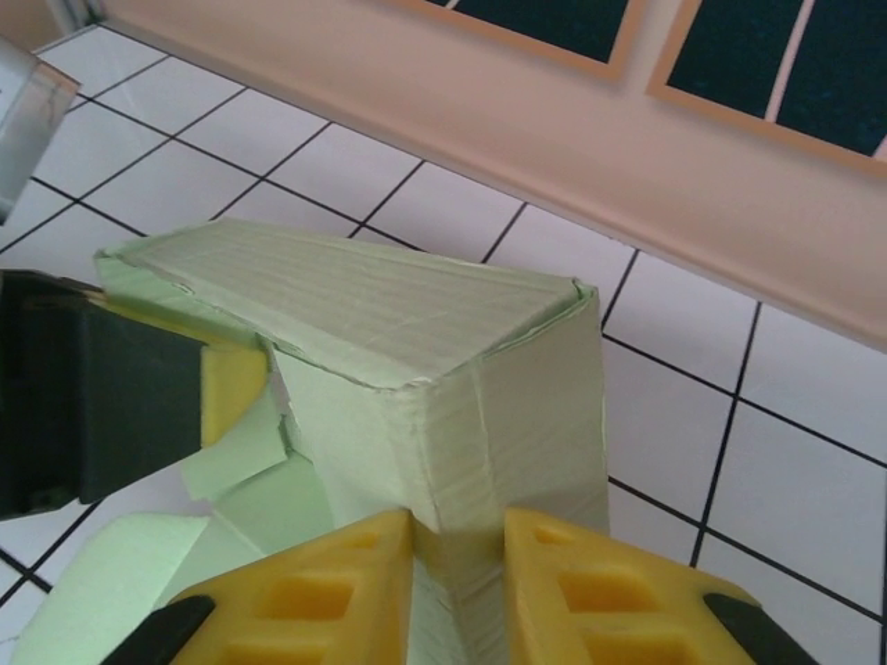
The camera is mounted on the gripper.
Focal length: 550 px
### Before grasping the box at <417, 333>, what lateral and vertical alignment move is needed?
0.006 m to the left, 0.034 m up

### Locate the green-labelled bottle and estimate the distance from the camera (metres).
can't see any green-labelled bottle

